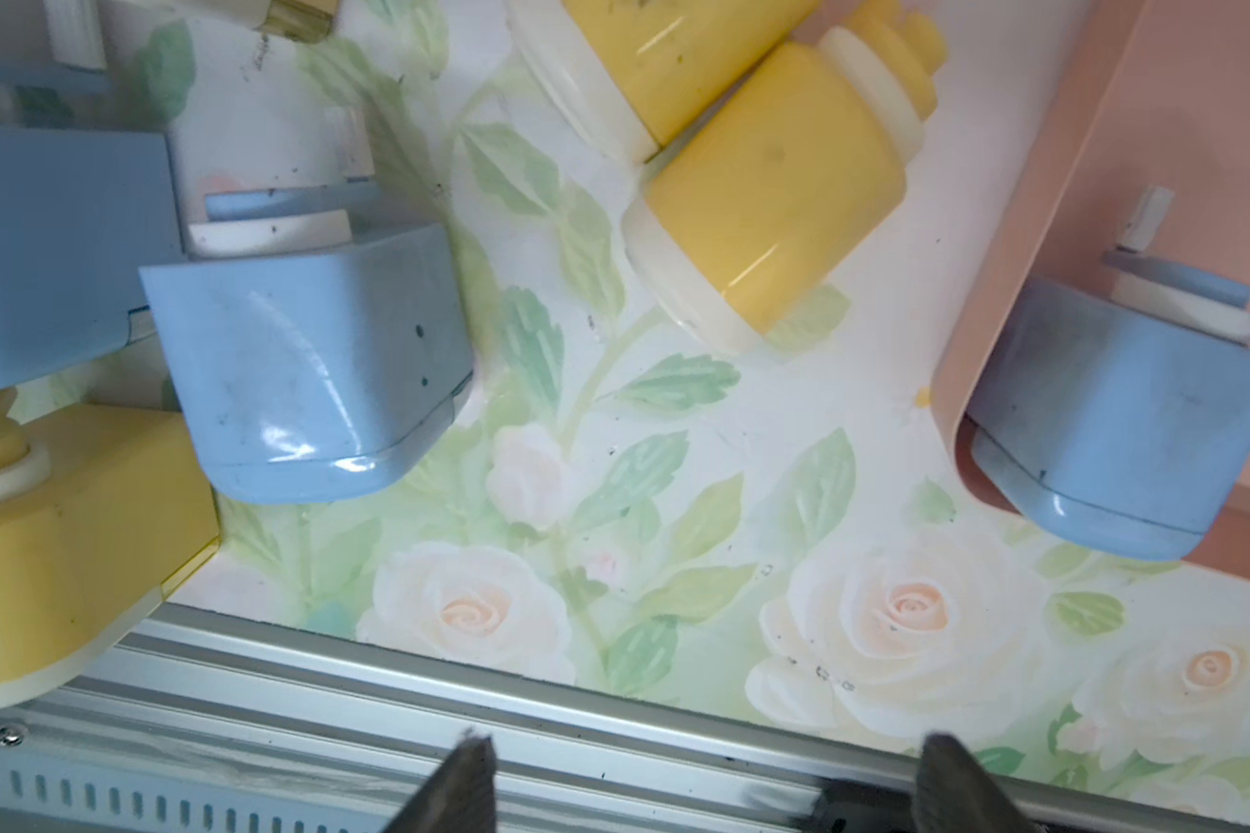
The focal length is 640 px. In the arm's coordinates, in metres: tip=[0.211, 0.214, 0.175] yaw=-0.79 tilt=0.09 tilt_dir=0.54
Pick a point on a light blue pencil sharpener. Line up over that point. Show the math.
Light blue pencil sharpener: at (1126, 399)
Where the gripper would land: (703, 370)
Gap right in the image: about 0.111 m
Gap up in the image: about 0.020 m, after correcting for the viewing angle (in raw pixels, the point is below the landing spot)
Image right, in the arm's axes = (cos(yaw), sin(yaw)) = (cos(-0.79), sin(-0.79)) = (0.704, -0.710)
Image up, in the arm's axes = (-sin(yaw), cos(yaw)) = (0.710, 0.704)
Move = gap right * image right + gap up * image up = 0.111 * (0.704, -0.710) + 0.020 * (0.710, 0.704) = (0.092, -0.065) m
Target = tip + move = (0.211, 0.214) + (0.092, -0.065) = (0.303, 0.149) m
Distance to move = sqrt(0.092^2 + (-0.065)^2) = 0.113 m
Lined up before moving (within 0.02 m)? 0.113 >= 0.02, so no
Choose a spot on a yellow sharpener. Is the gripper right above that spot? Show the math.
Yellow sharpener: at (22, 533)
Where the gripper would land: (703, 370)
Gap right in the image: about -0.195 m
Gap up in the image: about -0.019 m
Image right, in the arm's axes = (cos(yaw), sin(yaw)) = (cos(-0.79), sin(-0.79)) = (0.704, -0.710)
Image up, in the arm's axes = (-sin(yaw), cos(yaw)) = (0.710, 0.704)
Move = gap right * image right + gap up * image up = -0.195 * (0.704, -0.710) + (-0.019) * (0.710, 0.704) = (-0.151, 0.125) m
Target = tip + move = (0.211, 0.214) + (-0.151, 0.125) = (0.060, 0.339) m
Distance to move = sqrt((-0.151)^2 + 0.125^2) = 0.196 m
Lined up (within 0.02 m)? 0.196 >= 0.02, so no
